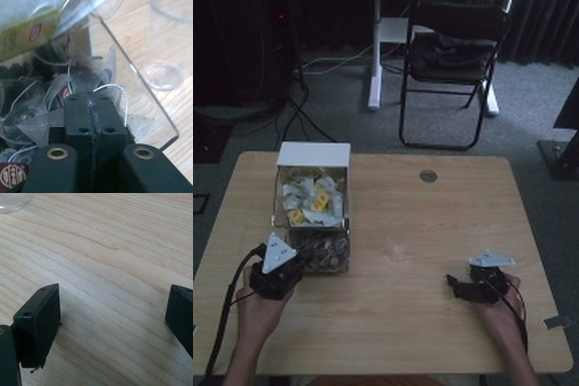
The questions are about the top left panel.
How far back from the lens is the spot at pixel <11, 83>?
about 160 mm
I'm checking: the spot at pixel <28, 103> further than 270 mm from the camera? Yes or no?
no
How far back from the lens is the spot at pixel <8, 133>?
about 145 mm
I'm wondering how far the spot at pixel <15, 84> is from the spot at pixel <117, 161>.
about 102 mm
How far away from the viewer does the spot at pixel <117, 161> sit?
about 84 mm
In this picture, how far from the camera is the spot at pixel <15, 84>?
about 161 mm
